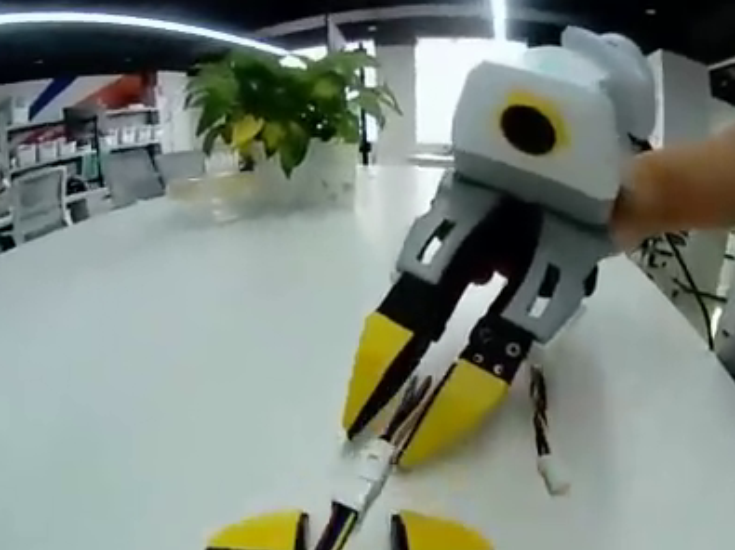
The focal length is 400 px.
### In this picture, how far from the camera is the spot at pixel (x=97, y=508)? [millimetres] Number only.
107

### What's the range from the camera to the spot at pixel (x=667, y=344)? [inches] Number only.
9.2

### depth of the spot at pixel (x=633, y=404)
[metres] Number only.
0.171

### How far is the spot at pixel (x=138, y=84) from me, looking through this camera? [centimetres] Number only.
492.4

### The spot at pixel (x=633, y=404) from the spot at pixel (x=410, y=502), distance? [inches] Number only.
5.5

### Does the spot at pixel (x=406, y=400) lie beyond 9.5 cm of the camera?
yep

